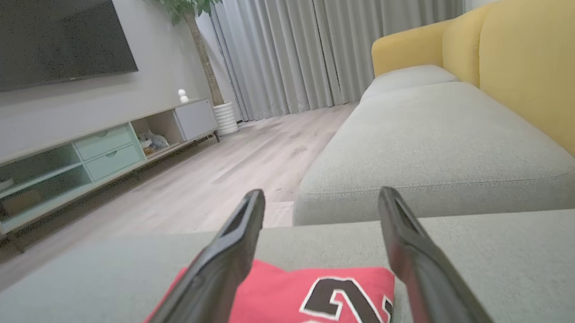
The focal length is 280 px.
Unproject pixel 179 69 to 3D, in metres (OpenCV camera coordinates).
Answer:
(-1.131, -0.975, 3.152)

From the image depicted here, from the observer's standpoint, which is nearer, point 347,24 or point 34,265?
point 34,265

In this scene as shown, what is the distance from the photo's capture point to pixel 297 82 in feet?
12.058

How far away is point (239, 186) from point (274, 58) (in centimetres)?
246.3

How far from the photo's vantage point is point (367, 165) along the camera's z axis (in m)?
0.578

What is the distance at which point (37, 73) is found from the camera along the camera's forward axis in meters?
1.919

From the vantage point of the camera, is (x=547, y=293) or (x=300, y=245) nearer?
(x=547, y=293)

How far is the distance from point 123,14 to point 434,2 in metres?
2.987

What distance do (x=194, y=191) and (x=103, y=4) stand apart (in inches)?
71.00

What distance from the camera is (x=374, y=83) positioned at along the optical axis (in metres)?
2.003

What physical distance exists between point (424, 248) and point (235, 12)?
161.82 inches

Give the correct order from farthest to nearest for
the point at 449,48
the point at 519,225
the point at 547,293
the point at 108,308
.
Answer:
the point at 449,48, the point at 108,308, the point at 519,225, the point at 547,293

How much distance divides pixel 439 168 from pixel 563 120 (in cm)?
30.4

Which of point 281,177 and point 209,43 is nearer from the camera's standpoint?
point 281,177

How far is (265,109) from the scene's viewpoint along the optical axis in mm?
3964

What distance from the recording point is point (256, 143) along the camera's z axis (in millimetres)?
2686

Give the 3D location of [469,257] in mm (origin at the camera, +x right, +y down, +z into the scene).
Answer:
(170, 91, 243)

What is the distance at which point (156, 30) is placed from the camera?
2.959 m

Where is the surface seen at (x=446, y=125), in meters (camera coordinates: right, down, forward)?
(0.386, -0.089, 0.652)

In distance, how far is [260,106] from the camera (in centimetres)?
397.7

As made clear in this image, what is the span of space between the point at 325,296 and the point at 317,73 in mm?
3573

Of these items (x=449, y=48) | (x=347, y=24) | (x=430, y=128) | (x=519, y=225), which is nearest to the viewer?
(x=519, y=225)

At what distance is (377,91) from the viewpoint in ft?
5.384
